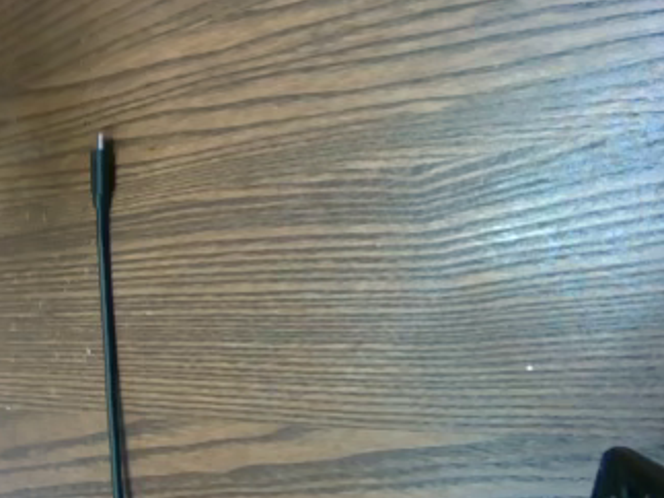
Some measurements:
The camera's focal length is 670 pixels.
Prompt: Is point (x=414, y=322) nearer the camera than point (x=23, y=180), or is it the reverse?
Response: point (x=414, y=322)

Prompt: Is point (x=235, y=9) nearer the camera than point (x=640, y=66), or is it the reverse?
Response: point (x=640, y=66)

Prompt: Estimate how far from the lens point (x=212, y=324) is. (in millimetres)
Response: 272

